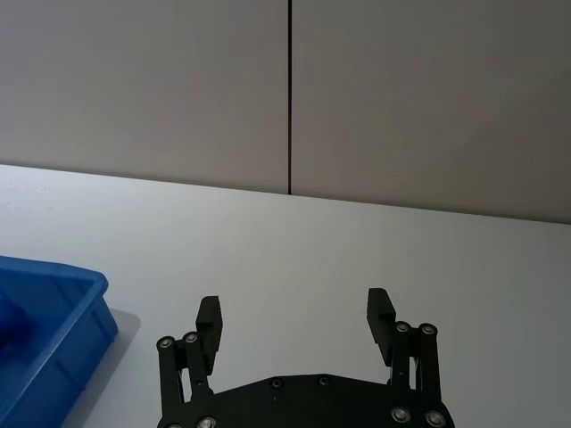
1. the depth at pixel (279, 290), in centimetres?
Pixel (279, 290) sits about 38.3 centimetres away.
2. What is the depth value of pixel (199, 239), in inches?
The camera is 17.5 inches from pixel (199, 239).
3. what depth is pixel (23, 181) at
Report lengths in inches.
Roughly 21.4 inches from the viewpoint.
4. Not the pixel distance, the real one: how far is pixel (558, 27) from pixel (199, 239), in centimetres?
It comes to 43.5 centimetres.
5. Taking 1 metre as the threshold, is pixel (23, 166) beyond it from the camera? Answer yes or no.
No
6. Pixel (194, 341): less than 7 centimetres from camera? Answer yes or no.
No
